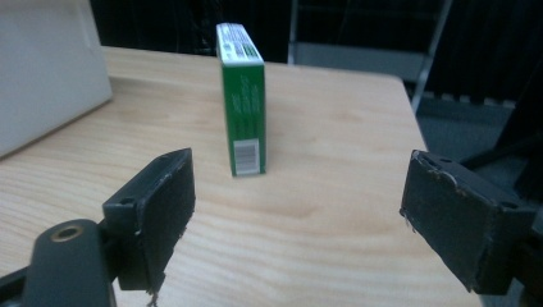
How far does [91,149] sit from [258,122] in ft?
0.539

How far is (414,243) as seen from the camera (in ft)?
0.578

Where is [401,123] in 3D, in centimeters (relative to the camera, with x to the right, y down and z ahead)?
(15.0, -3.4, 32.0)

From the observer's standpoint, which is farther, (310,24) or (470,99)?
(470,99)

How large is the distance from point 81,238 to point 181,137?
228 mm

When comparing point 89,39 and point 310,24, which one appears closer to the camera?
point 89,39

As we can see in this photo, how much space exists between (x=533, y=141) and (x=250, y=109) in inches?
60.58

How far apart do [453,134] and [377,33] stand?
2.473ft

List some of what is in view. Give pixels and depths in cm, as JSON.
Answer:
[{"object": "green cardboard carton", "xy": [243, 101], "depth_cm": 19.1}]

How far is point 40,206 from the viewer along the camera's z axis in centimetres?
19.1

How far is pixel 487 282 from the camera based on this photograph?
0.066 m

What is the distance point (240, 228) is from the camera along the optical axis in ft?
0.596

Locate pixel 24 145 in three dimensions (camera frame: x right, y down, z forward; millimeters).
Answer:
(-224, -7, 252)

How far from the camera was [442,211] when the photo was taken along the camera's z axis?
3.06 inches

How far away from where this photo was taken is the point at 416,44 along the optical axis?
1525mm

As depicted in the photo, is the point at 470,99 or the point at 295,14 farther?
the point at 470,99

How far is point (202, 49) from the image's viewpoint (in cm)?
177.1

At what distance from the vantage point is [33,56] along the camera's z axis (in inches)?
9.54
